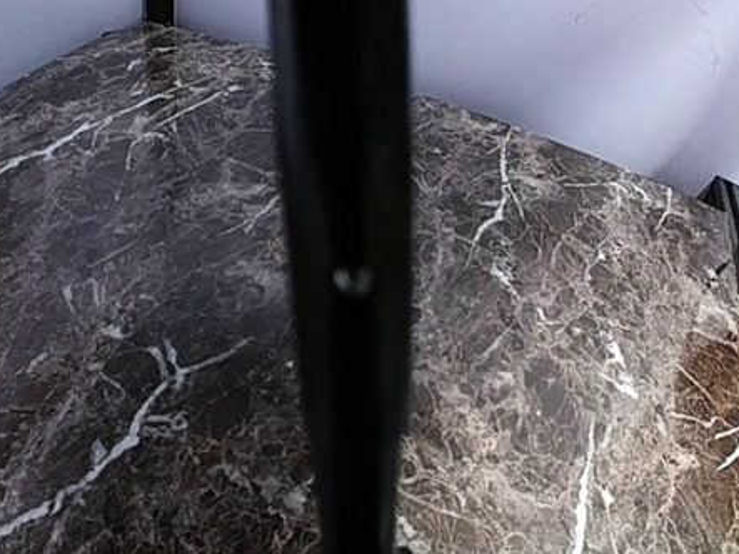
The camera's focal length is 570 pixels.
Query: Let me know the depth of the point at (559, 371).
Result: 32.1 centimeters
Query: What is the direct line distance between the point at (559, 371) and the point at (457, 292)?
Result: 8.1 centimeters
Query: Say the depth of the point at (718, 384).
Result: 33.0 centimeters
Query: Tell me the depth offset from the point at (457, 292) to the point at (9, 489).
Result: -14.1 centimeters
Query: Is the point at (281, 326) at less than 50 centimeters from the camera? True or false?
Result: True
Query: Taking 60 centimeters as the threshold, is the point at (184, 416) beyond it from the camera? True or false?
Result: False
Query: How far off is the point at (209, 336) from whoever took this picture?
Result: 30.4 centimeters
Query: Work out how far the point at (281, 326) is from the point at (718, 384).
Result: 28.6 centimeters
